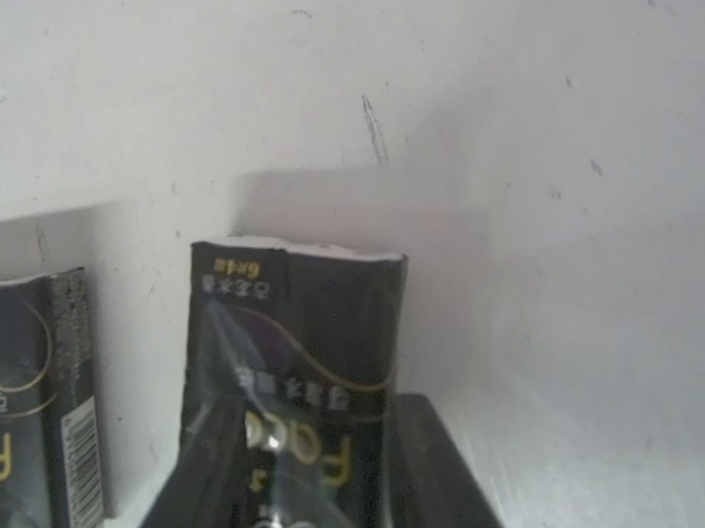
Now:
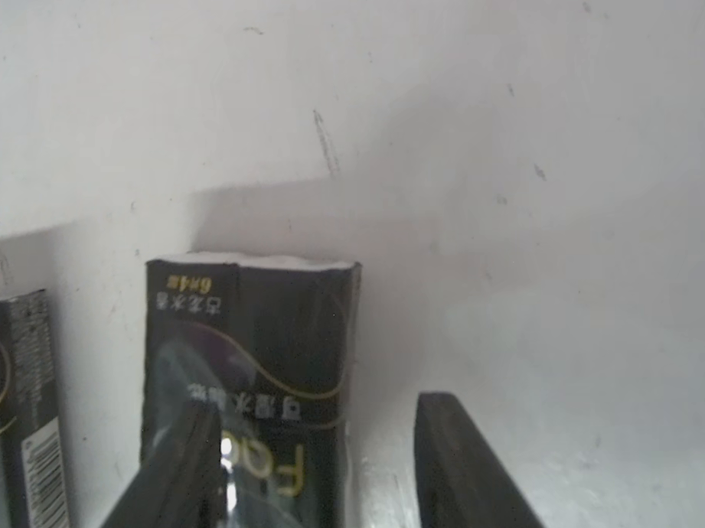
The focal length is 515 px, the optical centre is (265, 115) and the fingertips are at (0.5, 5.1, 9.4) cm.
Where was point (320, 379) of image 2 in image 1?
[369, 371]
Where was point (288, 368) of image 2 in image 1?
[337, 358]
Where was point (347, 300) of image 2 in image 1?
[397, 292]
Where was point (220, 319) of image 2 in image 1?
[268, 305]
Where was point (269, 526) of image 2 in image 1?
[312, 514]
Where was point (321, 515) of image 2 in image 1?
[365, 508]
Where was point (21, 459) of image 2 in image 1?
[61, 436]
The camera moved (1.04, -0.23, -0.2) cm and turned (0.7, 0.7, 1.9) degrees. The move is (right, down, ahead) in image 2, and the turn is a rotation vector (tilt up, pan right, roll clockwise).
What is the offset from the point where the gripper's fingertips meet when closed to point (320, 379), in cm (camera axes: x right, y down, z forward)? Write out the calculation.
Match in image 1: (369, 371)
Lens distortion: small
Without the rotation = (369, 371) rotated by (-0.7, -0.7, -1.9) degrees = (372, 375)
Disparity in x = 372 - 320 = 52 px
Pixels from centre = 372 - 265 = 107 px
Depth = (focal length * move right - pixels from centre * move ahead) / disparity = (515 * 1.04 - 107 * (-0.2)) / 52 = (535.6 - (-21.4)) / 52 = 557 / 52 = 10.7 cm
Right of the camera ≈ 1.1 cm
Down from the camera ≈ 5.1 cm
From the fingertips = (right, down, depth) - fingertips = (1.1, 5.1, 10.7) - (0.5, 5.1, 9.4) = (0.6, 0.0, 1.3) cm
Between the fingers? maybe
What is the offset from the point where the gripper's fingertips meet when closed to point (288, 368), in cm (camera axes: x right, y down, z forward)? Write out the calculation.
Match in image 1: (337, 358)
Lens distortion: small
Without the rotation = (337, 358) rotated by (-0.7, -0.7, -1.9) degrees = (339, 363)
Disparity in x = 339 - 288 = 51 px
Pixels from centre = 339 - 265 = 74 px
Depth = (focal length * move right - pixels from centre * move ahead) / disparity = (515 * 1.04 - 74 * (-0.2)) / 51 = (535.6 - (-14.8)) / 51 = 550.4 / 51 = 10.8 cm
Right of the camera ≈ 0.5 cm
Down from the camera ≈ 5.0 cm
From the fingertips = (right, down, depth) - fingertips = (0.5, 5.0, 10.8) - (0.5, 5.1, 9.4) = (0.0, -0.1, 1.4) cm
Between the fingers? maybe
